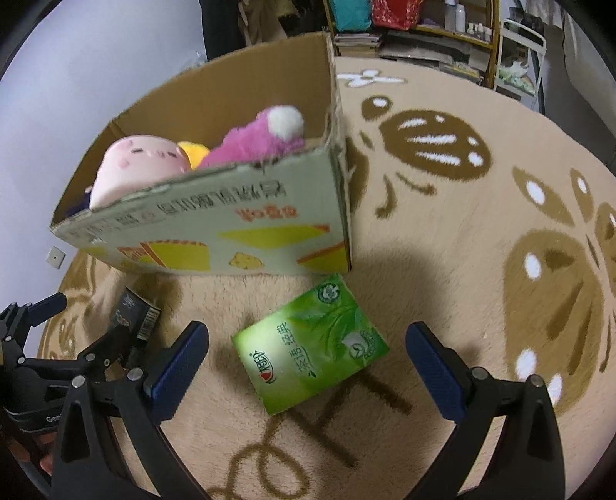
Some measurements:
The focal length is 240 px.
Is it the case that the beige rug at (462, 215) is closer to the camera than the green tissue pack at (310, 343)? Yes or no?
No.

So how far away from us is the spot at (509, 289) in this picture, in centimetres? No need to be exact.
Seen from the camera, the spot at (509, 289) lies at a depth of 12 cm.

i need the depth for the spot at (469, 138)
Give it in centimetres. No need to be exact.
Relative to the camera, the spot at (469, 138) sits at a depth of 19 cm.

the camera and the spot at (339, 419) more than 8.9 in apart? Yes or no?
No.

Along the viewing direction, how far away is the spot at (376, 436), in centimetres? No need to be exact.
Relative to the camera, the spot at (376, 436) sits at a depth of 11 cm.

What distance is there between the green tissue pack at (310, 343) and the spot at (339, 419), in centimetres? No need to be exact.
A string stretched from the green tissue pack at (310, 343) to the spot at (339, 419) would measure 6 cm.

